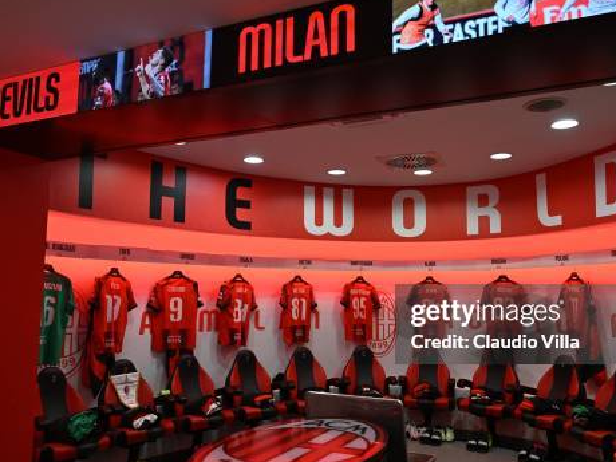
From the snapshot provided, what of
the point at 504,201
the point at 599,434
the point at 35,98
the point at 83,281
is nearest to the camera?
the point at 35,98

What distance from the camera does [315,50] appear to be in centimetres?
220

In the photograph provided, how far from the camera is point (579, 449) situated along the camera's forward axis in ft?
16.1

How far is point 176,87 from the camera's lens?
248cm

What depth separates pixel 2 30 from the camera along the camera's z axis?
2534mm

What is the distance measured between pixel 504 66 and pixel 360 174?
12.2 ft

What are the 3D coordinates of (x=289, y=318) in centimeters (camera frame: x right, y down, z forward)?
(-21, 101, 610)

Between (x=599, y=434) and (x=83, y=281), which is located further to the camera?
(x=83, y=281)

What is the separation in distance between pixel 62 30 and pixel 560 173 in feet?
15.0

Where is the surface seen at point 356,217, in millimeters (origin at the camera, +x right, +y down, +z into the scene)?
(589, -161, 6335)

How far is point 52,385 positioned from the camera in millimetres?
4390

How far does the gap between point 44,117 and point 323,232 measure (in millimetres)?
3786

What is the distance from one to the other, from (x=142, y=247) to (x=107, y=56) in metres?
2.91

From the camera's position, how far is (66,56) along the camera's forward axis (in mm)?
2792

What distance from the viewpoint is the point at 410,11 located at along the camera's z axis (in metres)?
2.06

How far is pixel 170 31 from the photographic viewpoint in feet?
8.21

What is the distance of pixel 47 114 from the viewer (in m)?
2.85

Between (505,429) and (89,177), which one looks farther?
(505,429)

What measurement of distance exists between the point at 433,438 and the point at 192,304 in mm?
2879

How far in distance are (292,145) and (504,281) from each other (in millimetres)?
2962

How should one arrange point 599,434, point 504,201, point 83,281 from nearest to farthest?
point 599,434 → point 83,281 → point 504,201

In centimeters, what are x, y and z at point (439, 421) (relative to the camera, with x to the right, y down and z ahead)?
(152, 218, 602)

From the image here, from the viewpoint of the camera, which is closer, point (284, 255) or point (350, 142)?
point (350, 142)
